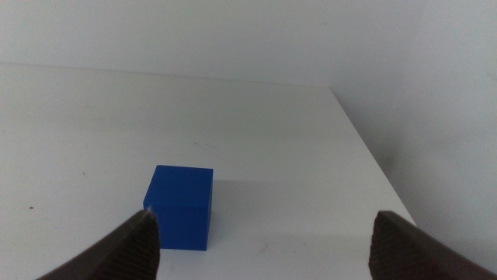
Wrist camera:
### Tell me the width of the blue cube in the real world. (in centimetres) Digits only.
5.2

